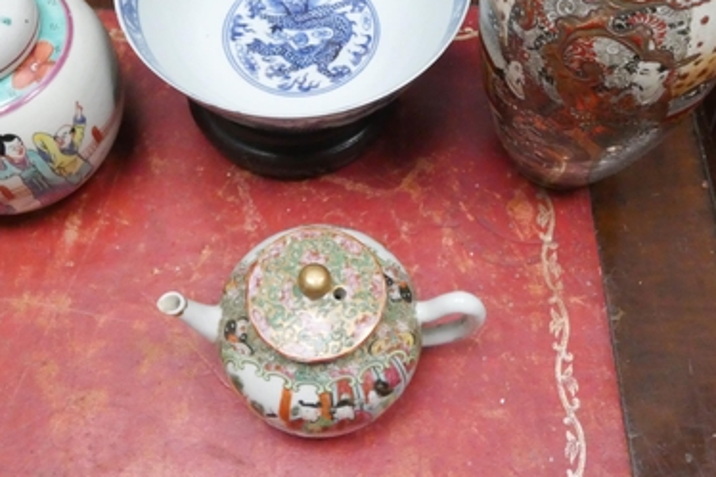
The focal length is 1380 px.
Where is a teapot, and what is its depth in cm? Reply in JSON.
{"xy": [322, 328], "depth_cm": 68.3}
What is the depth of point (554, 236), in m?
0.823
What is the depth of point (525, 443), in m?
0.751
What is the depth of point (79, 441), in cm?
75.8
